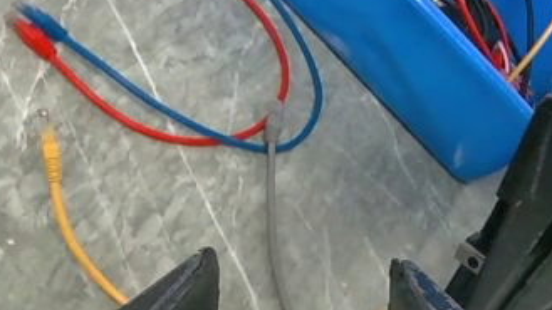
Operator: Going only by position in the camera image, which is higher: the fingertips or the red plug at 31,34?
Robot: the red plug at 31,34
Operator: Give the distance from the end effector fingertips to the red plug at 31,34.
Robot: about 40.3 cm
